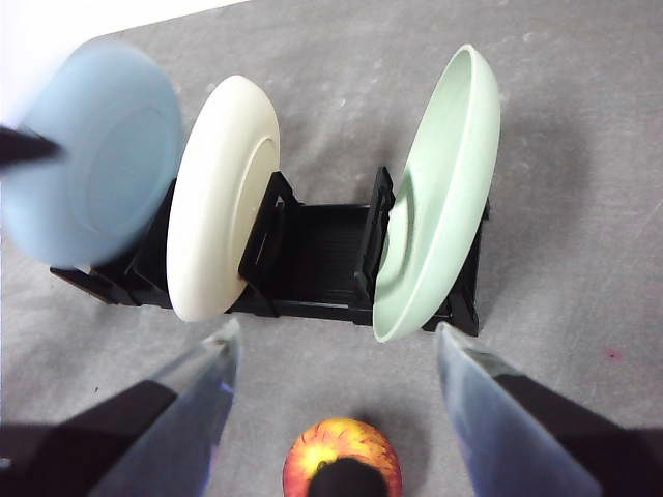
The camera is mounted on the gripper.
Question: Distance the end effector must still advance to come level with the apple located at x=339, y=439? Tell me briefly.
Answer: 0.111m ahead.

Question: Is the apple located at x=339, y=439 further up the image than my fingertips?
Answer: No.

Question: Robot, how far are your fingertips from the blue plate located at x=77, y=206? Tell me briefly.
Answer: Approximately 0.295m.

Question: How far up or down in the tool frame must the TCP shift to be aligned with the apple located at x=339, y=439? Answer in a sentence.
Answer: Move the gripper 0.143m down.

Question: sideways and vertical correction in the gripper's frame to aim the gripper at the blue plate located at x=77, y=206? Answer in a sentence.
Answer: The gripper should go 0.194m left and 0.025m down.

